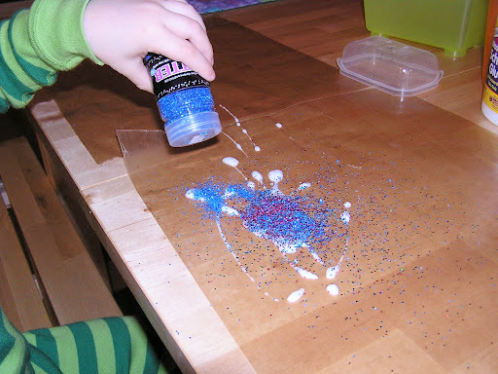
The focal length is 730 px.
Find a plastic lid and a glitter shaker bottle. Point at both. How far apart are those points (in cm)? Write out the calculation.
Plastic lid: at (390, 66), depth ≈ 75.1 cm
Glitter shaker bottle: at (183, 101), depth ≈ 50.2 cm
Gap in the image plane ≈ 20.1 cm
Depth gap = 75.1 - 50.2 = 24.9 cm
Total distance = sqrt(gap in the image plane^2 + depth gap^2) = sqrt(20.1^2 + 24.9^2) = 32.0 cm
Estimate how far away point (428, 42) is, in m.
0.81
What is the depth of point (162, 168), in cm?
59.6
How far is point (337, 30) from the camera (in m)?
0.88
